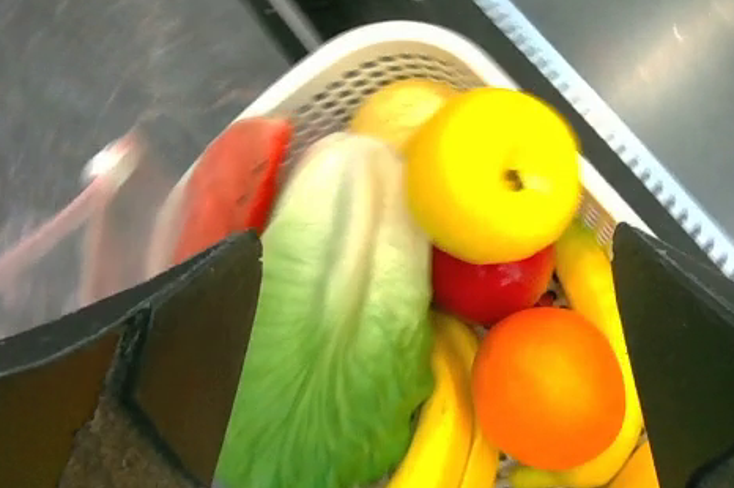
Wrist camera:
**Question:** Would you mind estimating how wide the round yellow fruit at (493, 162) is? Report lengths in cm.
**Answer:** Around 7cm across.

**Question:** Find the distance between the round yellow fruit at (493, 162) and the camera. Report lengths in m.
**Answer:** Around 0.26m.

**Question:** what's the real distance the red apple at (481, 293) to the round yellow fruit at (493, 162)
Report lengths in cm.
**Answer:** That's roughly 9cm.

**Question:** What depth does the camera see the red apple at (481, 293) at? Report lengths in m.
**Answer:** 0.32m from the camera.

